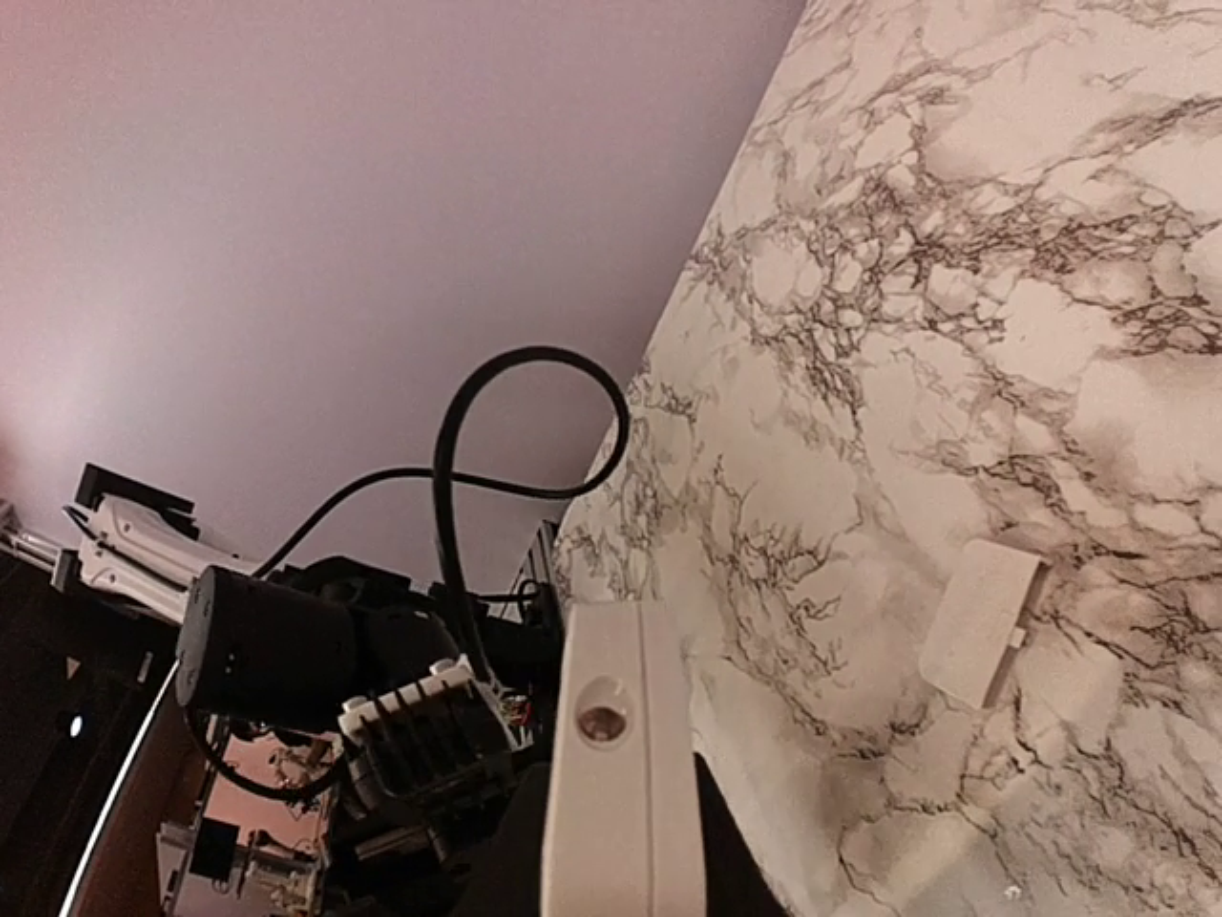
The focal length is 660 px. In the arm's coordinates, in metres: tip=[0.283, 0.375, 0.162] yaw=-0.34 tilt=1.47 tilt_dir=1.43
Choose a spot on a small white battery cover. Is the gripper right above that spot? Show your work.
Small white battery cover: pixel (982, 621)
Spot straight below the gripper: (1071, 811)
Error right in the image ≈ 0.000 m
Error up in the image ≈ 0.072 m
Image right, in the arm's axes = (cos(yaw), sin(yaw)) = (cos(-0.34), sin(-0.34)) = (0.943, -0.333)
Image up, in the arm's axes = (-sin(yaw), cos(yaw)) = (0.333, 0.943)
Move = error right × image right + error up × image up = 0.000 × (0.943, -0.333) + 0.072 × (0.333, 0.943) = (0.024, 0.068) m
Target = tip + move = (0.283, 0.375) + (0.024, 0.068) = (0.307, 0.443) m
Length of the move = √(0.024² + 0.068²) = 0.072 m
Lined up (within 0.02 m)? 0.072 ≥ 0.02, so no
